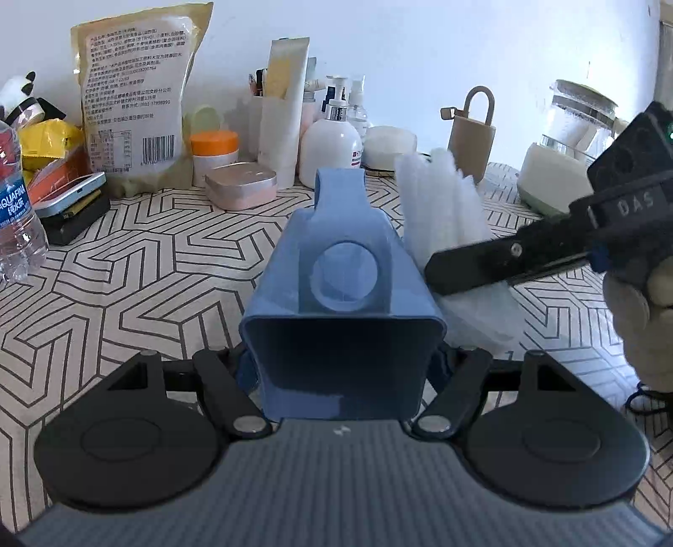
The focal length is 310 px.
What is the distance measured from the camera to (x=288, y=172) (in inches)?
14.06

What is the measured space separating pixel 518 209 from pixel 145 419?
514 millimetres

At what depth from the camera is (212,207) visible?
306 mm

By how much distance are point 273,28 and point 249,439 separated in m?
0.509

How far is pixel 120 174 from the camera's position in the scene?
279 millimetres

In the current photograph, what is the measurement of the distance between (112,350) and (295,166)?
288 mm

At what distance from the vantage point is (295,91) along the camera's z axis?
298mm

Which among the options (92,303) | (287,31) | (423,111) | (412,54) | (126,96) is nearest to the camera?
(92,303)

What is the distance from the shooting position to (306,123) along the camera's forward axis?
1.164 ft

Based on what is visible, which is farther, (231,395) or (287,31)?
(287,31)

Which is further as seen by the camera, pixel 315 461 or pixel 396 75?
pixel 396 75

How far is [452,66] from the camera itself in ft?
1.667

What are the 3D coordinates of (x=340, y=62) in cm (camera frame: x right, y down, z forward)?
(0.0, -33.2, 44.6)

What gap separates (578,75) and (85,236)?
1106 mm

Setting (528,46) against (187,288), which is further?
(528,46)

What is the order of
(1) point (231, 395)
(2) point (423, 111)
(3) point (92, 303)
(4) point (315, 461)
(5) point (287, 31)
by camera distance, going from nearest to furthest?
(4) point (315, 461) → (1) point (231, 395) → (3) point (92, 303) → (5) point (287, 31) → (2) point (423, 111)

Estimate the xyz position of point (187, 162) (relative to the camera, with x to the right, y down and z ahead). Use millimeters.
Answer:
(-179, -119, 325)

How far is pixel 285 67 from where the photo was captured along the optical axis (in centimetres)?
29.0

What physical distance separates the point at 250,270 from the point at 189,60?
246 millimetres

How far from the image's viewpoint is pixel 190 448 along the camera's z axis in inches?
1.86

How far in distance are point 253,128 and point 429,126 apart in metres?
0.348

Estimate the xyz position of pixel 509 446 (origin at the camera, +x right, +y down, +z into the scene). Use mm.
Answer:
(32, 35, 46)

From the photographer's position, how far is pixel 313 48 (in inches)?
16.34
